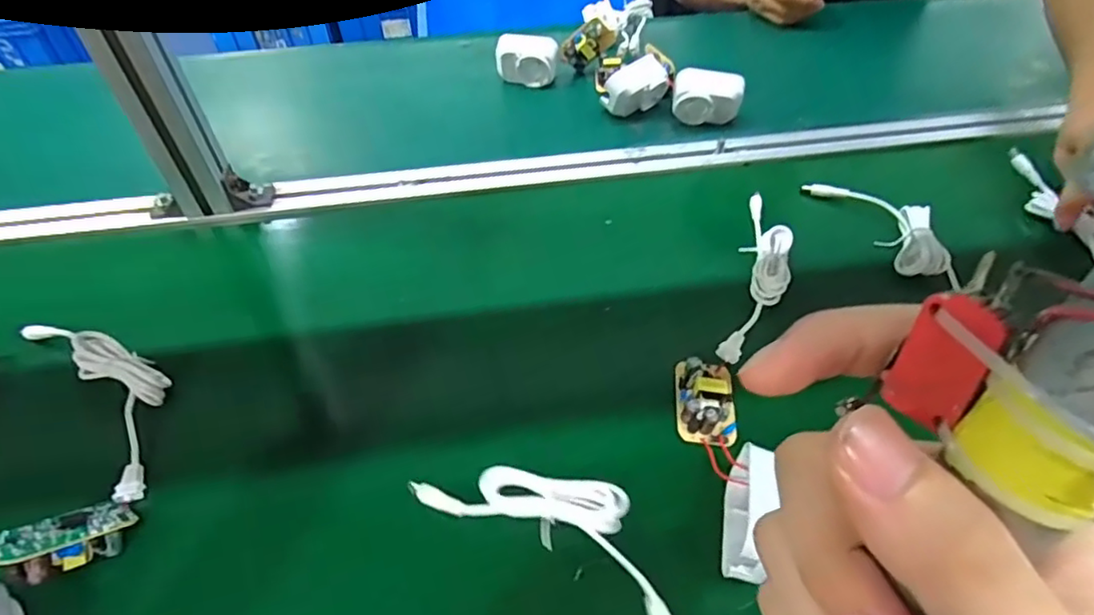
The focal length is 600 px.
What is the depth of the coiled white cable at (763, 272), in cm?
47.5
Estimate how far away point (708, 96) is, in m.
0.608
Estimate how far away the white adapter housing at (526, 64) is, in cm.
69.2
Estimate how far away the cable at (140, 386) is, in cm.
41.0
